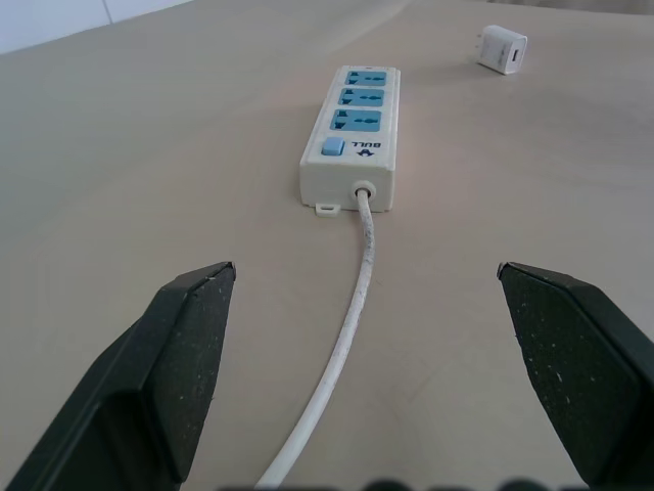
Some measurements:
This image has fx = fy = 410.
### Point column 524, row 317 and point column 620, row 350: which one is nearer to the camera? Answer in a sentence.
Of the two, point column 524, row 317 and point column 620, row 350, the one nearest the camera is point column 620, row 350.

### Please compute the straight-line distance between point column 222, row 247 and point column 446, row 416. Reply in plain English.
Straight-line distance, point column 222, row 247 to point column 446, row 416: 148 millimetres.

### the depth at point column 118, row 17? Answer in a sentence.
From where the picture was taken, point column 118, row 17 is about 656 millimetres away.

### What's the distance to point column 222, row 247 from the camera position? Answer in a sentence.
The range from the camera to point column 222, row 247 is 232 millimetres.

